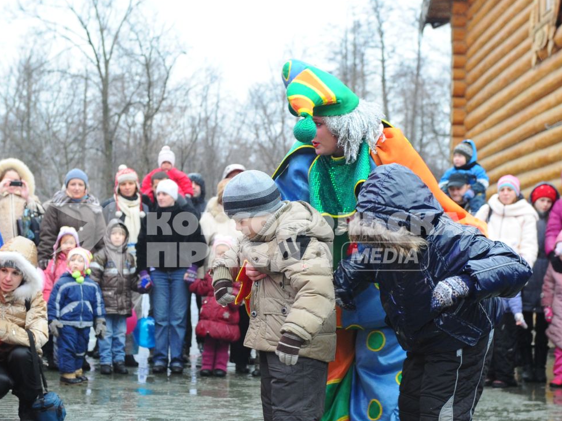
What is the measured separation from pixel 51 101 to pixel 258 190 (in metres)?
27.2

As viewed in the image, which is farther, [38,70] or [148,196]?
[38,70]

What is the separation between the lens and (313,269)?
418 centimetres

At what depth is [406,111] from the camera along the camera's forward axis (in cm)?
3759

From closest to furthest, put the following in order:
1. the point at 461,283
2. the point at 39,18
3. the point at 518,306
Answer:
1. the point at 461,283
2. the point at 518,306
3. the point at 39,18

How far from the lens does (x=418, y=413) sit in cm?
424

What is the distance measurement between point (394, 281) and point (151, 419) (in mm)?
3402

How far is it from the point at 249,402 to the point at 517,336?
139 inches

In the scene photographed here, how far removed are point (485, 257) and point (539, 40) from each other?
1151cm

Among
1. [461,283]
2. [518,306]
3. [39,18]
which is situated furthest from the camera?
[39,18]

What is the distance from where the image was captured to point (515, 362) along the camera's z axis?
10095mm

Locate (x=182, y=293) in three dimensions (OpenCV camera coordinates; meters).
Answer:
(-1.11, 0.94, 10.27)

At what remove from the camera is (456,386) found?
4.20 m

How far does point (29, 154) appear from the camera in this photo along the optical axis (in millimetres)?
30666

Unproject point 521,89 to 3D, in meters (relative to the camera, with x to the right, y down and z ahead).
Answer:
(4.15, -2.08, 15.97)

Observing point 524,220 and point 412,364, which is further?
point 524,220

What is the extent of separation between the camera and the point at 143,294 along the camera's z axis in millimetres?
11142

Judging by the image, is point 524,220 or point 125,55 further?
point 125,55

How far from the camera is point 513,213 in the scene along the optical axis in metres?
9.92

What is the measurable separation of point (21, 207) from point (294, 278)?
23.3 feet

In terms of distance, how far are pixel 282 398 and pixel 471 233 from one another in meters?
1.15

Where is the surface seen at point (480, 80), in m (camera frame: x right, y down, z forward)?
(4.09, -2.66, 19.01)

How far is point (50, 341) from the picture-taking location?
10.1 m
